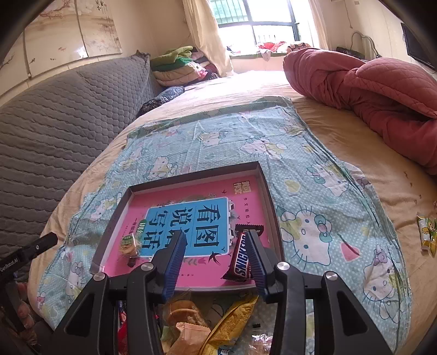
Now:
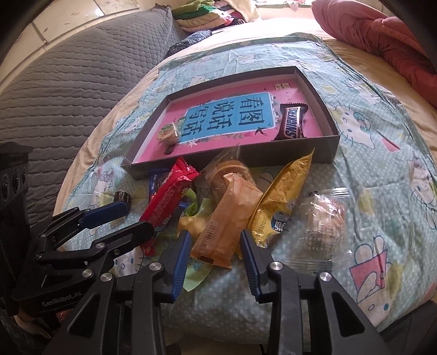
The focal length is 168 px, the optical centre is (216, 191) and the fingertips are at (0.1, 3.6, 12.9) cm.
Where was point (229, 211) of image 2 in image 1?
[182, 349]
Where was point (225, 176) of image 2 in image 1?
[177, 324]
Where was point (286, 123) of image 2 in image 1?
[237, 259]
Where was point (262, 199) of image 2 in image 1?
[209, 338]
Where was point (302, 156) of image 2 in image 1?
[246, 302]
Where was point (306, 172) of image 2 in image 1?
[247, 317]
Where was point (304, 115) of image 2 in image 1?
[258, 241]
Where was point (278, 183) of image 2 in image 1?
[223, 326]
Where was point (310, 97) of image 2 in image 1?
[267, 212]
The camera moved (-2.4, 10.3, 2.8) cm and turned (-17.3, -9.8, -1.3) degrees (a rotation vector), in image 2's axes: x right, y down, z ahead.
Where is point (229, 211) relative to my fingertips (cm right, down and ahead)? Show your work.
Same point in image 1: (182, 349)
Lens distortion: too large to triangulate
Estimated depth ≈ 12.9 cm
Right of the camera = (x - centre x) * depth / focal length = (229 - 216) * 12.9 / 168 = 1.0 cm
Down from the camera = (y - centre y) * depth / focal length = (211 - 191) * 12.9 / 168 = 1.5 cm
Offset = (right, down, depth) - fingertips = (1.0, 1.5, 12.9) - (0.1, 3.6, 12.9) = (0.9, -2.1, 0.0) cm
Between the fingers? no
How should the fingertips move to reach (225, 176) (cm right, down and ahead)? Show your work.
Same point in image 1: (177, 324)
Lens distortion: too large to triangulate
Estimated depth ≈ 14.1 cm
Right of the camera = (x - centre x) * depth / focal length = (225 - 216) * 14.1 / 168 = 0.8 cm
Down from the camera = (y - centre y) * depth / focal length = (176 - 191) * 14.1 / 168 = -1.3 cm
Offset = (right, down, depth) - fingertips = (0.8, -1.3, 14.1) - (0.1, 3.6, 12.9) = (0.7, -4.9, 1.2) cm
Between the fingers? no
